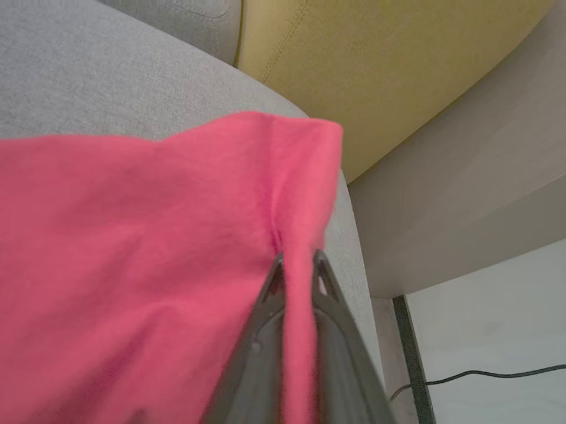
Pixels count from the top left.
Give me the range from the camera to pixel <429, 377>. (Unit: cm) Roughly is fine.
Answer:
I'd say 64 cm.
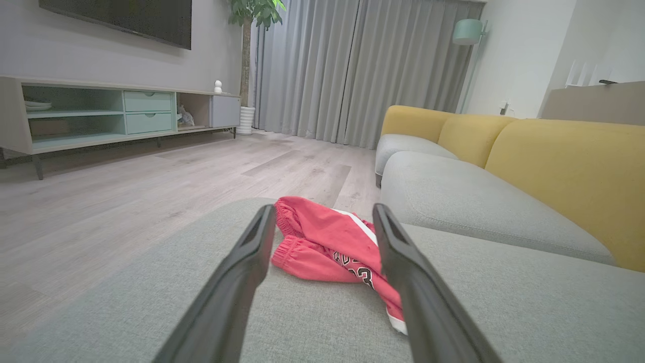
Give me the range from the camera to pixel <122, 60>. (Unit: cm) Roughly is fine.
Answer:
I'd say 177 cm.
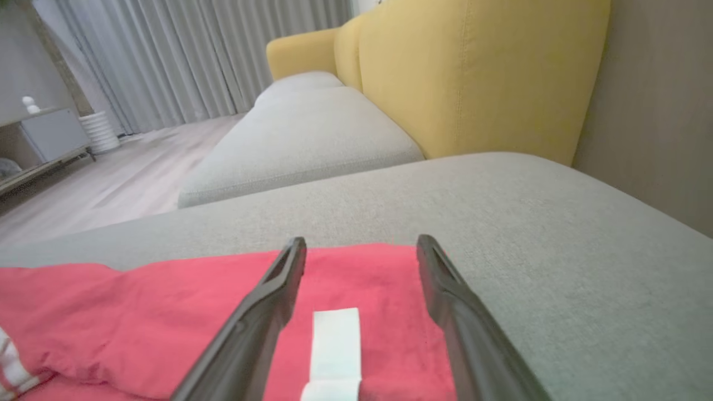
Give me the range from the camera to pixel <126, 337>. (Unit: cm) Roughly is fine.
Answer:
I'd say 18 cm.
